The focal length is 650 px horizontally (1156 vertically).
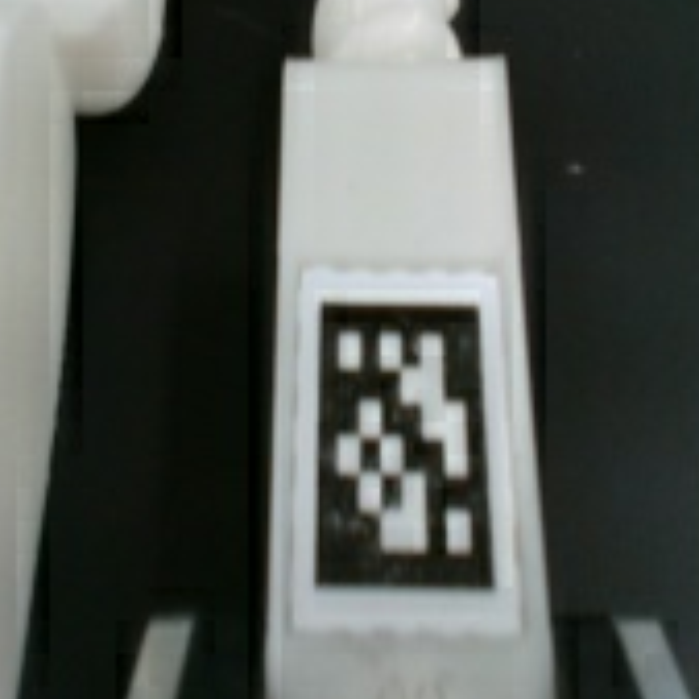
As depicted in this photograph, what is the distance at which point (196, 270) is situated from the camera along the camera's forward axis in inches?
4.66

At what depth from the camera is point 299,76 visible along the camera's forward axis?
89mm

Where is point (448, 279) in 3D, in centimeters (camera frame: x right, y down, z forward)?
(1.2, -0.5, 8.0)

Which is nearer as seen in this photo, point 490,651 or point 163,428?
point 490,651

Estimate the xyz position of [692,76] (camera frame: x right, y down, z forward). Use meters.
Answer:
(0.069, -0.031, 0.130)

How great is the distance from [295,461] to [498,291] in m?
0.027

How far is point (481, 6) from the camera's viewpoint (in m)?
0.134

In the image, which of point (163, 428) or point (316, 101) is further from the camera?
point (163, 428)

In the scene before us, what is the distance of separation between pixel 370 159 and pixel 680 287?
6.7cm

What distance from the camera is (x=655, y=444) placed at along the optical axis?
0.111 meters

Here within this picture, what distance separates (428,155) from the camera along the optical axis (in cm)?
8.5

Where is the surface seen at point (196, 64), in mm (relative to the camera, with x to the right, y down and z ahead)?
(-30, -32, 130)

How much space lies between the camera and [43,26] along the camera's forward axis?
4.09 inches

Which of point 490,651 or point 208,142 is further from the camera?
point 208,142

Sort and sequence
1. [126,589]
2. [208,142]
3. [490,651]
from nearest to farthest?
[490,651] < [126,589] < [208,142]

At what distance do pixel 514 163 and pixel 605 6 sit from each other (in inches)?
1.20

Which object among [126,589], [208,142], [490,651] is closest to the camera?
[490,651]

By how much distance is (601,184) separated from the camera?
0.124 m

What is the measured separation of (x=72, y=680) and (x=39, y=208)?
4.2cm

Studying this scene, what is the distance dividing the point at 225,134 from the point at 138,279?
23 mm

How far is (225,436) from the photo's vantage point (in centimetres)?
11.1

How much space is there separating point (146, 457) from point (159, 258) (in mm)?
21

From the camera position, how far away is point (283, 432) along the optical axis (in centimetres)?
7.7
